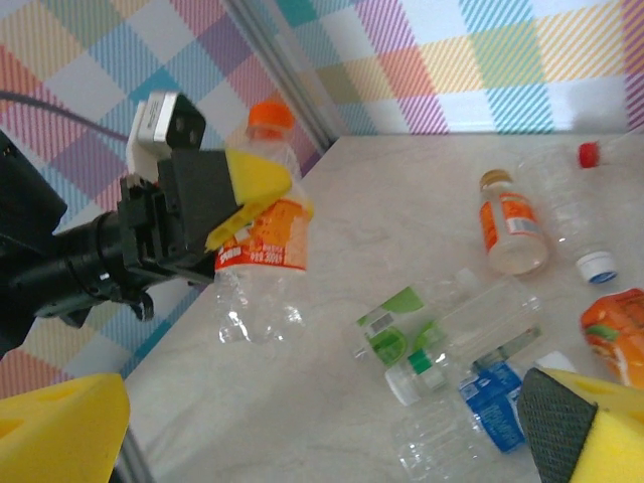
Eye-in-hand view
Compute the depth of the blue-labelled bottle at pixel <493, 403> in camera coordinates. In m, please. 0.314 m
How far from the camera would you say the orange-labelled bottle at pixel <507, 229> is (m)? 0.418 m
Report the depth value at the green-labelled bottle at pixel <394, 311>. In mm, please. 431 mm
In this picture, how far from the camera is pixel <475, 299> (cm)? 39.6 cm
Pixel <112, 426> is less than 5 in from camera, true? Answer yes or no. yes
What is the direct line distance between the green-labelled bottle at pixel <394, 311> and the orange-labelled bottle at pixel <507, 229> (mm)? 148 mm
